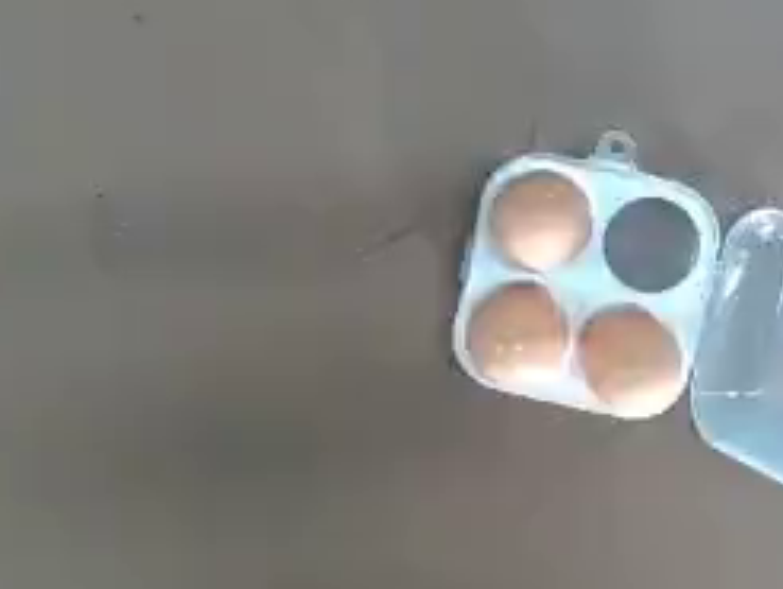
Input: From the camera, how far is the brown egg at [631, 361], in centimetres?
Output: 49.1 centimetres
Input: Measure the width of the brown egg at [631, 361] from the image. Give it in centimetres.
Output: 4.1 centimetres
